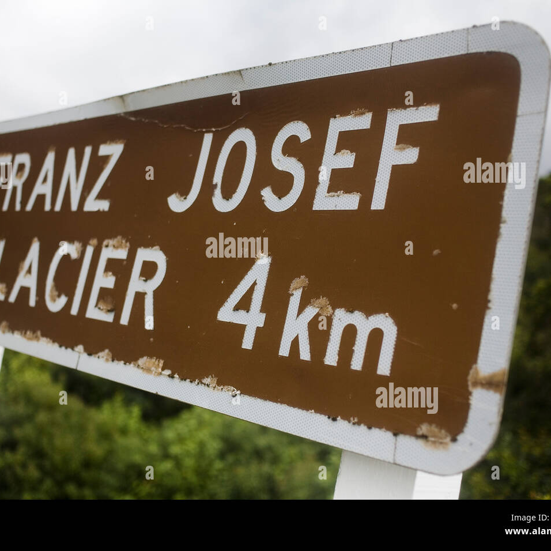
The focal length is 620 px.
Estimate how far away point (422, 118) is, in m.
0.893
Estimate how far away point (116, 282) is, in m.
1.230
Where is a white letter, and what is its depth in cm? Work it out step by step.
Position in the image: (397, 150)
Edges: (370, 209), (416, 107)
Apparent size = √((416 − 370)² + (209 − 107)²) = 112 px
Physical size ≈ 16.5 cm
Depth = focal length × physical size ÷ apparent size = 620 × 16.5 ÷ 112 = 91.3 cm
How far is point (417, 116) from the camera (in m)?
0.900
